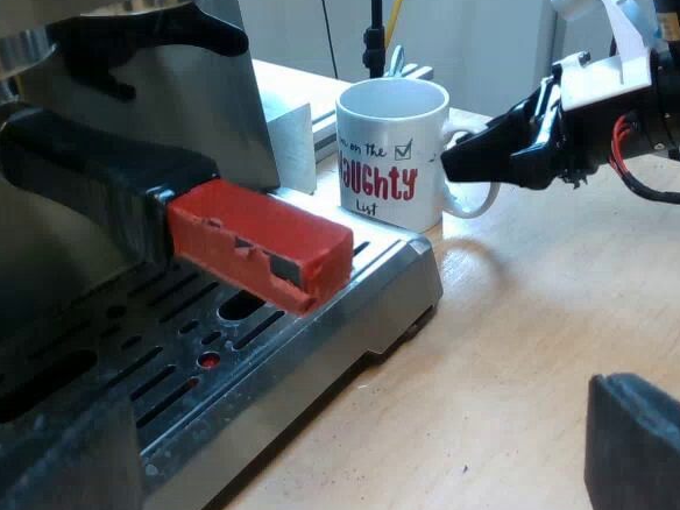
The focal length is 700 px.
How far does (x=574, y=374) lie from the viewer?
0.399 metres

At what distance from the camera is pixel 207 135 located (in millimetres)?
422

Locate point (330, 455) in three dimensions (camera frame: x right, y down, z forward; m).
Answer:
(-0.005, 0.101, 0.353)

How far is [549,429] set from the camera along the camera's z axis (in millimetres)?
364

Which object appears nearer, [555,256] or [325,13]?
[555,256]

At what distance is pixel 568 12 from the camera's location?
44.3 cm

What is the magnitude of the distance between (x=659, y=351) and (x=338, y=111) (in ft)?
0.856

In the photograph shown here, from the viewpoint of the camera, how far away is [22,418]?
31.5 centimetres

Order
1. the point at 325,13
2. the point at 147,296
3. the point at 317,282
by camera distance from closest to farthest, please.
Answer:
the point at 317,282, the point at 147,296, the point at 325,13

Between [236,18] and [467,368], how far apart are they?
9.56 inches

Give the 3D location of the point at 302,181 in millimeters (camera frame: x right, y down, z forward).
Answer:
(-31, -60, 576)

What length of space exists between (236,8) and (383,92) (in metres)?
0.158

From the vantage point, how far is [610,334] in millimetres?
426

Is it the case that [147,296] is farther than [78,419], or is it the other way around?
[147,296]

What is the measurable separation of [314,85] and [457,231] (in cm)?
33.4

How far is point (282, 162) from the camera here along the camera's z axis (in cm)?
55.1

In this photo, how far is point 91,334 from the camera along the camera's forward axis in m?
0.363

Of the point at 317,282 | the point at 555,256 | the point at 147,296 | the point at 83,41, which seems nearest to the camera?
the point at 317,282

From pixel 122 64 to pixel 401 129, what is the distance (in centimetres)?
20.3

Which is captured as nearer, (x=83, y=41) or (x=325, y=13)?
(x=83, y=41)

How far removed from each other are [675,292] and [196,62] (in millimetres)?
330

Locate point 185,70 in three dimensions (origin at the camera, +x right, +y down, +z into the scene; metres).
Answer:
(-0.085, -0.101, 0.394)

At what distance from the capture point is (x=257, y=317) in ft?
1.205
